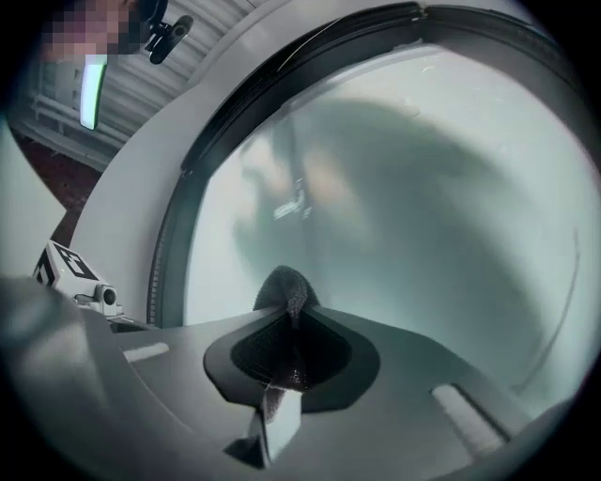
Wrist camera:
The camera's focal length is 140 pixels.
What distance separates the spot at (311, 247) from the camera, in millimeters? Around 128 mm
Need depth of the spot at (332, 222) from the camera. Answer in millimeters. Around 122 mm
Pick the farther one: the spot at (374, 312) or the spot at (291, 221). The spot at (291, 221)
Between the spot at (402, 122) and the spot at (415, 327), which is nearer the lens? The spot at (415, 327)
